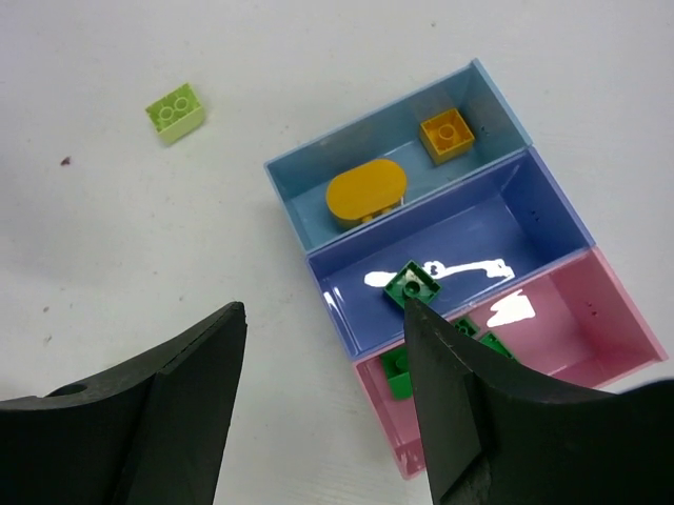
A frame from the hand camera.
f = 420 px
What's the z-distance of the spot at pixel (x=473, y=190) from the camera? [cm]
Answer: Seen from the camera, the spot at pixel (x=473, y=190) lies at a depth of 29.7 cm.
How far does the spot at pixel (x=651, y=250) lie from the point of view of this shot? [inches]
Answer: The spot at pixel (x=651, y=250) appears at a camera distance of 12.4 in.
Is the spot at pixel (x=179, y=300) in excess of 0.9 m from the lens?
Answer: No.
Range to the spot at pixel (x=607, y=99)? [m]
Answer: From where the picture was taken, the spot at pixel (x=607, y=99) is about 0.344 m away.
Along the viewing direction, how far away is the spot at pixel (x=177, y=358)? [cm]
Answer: Seen from the camera, the spot at pixel (x=177, y=358) lies at a depth of 9.3 cm.
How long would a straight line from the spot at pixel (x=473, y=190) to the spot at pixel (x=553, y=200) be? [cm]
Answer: As the crow flies, the spot at pixel (x=473, y=190) to the spot at pixel (x=553, y=200) is 5.3 cm.
